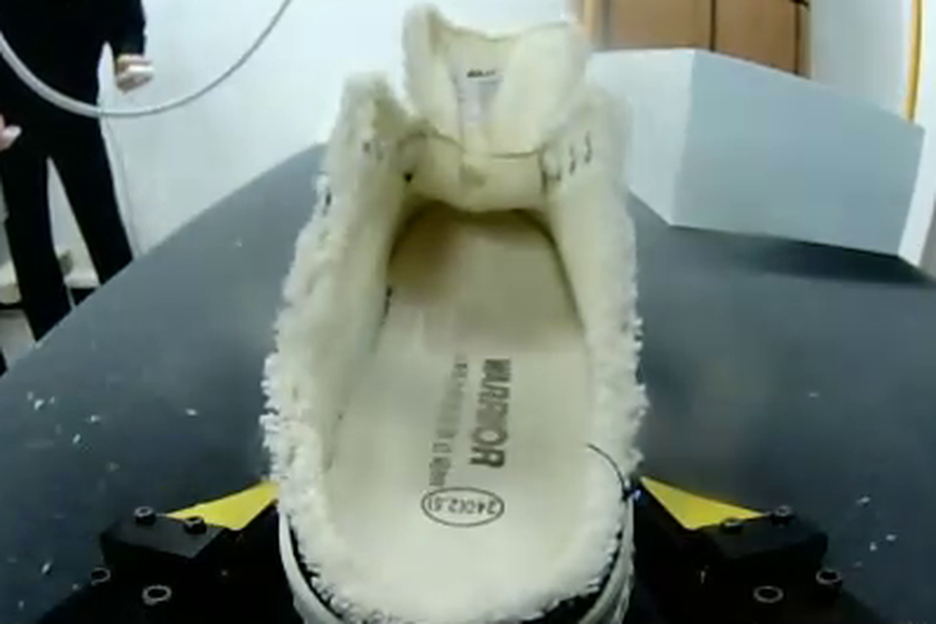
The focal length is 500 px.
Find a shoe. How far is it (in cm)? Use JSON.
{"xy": [453, 390], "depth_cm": 13.6}
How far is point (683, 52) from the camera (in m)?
0.32
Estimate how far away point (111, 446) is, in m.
0.13
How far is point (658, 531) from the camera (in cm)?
8.7
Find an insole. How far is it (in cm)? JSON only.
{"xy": [458, 463], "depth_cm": 11.1}
